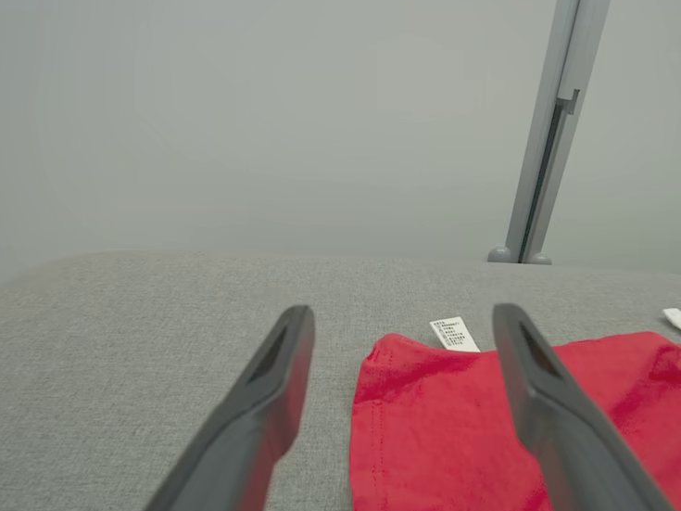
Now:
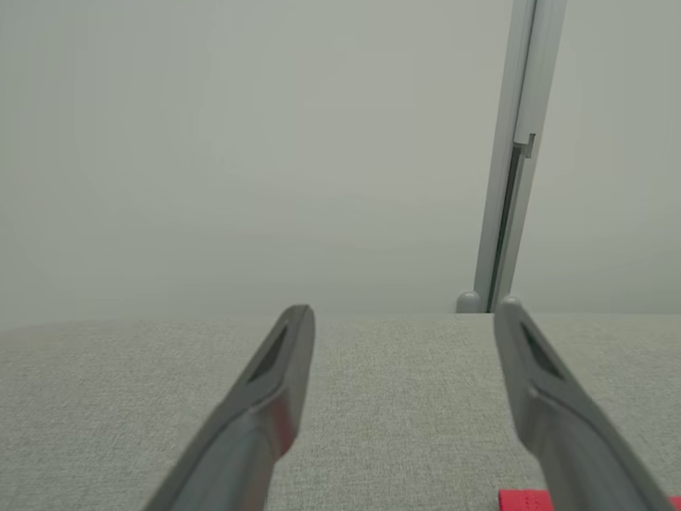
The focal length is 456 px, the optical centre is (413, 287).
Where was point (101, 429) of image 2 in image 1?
[176, 338]
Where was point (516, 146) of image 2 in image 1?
[559, 103]
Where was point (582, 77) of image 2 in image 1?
[632, 31]
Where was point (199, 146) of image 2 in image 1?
[247, 88]
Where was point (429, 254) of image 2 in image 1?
[464, 207]
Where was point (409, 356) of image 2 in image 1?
[448, 294]
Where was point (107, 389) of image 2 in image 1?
[176, 305]
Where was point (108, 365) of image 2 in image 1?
[175, 286]
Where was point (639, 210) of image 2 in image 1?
[679, 173]
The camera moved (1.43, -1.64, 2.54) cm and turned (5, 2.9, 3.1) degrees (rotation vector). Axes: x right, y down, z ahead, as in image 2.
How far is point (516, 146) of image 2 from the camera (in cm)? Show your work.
In image 1: (559, 103)
Lens distortion: small
Without the rotation = (559, 103) rotated by (-5, -2.9, -3.1) degrees = (521, 143)
Disparity in x = 521 - 516 = 5 px, too small to triangulate
Depth by eye ~ 67.7 cm
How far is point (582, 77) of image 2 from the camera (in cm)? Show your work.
In image 1: (632, 31)
Lens distortion: small
Without the rotation = (632, 31) rotated by (-5, -2.9, -3.1) degrees = (583, 76)
Disparity in x = 583 - 582 = 1 px, too small to triangulate
Depth by eye ~ 62.4 cm
